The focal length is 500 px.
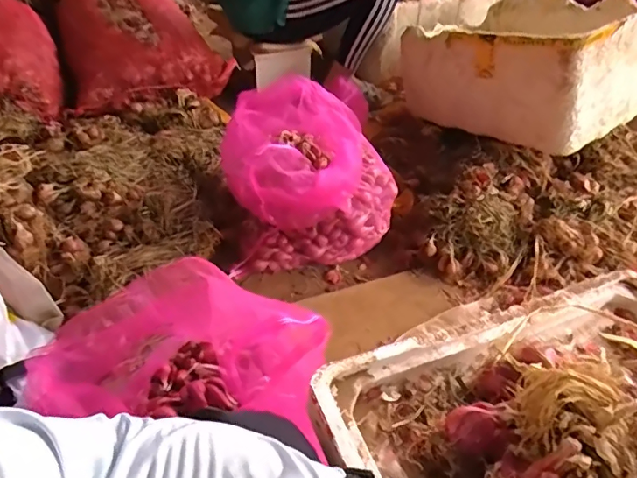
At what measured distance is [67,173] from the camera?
39.79 inches

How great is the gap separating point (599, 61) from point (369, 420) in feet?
3.48

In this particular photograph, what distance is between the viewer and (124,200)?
1032mm

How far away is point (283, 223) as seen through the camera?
1007 mm

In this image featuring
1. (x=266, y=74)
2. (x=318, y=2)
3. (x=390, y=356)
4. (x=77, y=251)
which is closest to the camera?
(x=390, y=356)

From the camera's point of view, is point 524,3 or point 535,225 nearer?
point 535,225

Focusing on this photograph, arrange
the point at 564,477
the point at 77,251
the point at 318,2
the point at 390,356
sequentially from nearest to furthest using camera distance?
the point at 564,477 < the point at 390,356 < the point at 77,251 < the point at 318,2

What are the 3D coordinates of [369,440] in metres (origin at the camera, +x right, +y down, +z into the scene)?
(0.044, 0.175, 0.432)

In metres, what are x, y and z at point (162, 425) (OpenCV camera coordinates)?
(-0.097, 0.115, 0.308)

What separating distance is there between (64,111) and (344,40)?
811mm

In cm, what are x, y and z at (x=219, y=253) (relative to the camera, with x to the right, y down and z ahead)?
(-22.6, 3.3, 113.0)

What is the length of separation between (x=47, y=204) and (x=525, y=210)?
104.4 centimetres

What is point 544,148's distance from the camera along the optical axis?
49.43 inches

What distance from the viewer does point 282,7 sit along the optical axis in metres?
1.41

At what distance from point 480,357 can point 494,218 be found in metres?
0.64

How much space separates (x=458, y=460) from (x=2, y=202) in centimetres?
92.5

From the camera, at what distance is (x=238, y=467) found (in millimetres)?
292

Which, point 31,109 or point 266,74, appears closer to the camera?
point 31,109

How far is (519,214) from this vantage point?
1.15 m

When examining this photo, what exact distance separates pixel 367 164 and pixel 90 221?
1.947ft

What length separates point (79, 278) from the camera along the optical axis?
3.160 ft

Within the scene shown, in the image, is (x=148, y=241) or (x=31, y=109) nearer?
(x=148, y=241)

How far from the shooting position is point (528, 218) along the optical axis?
1155mm
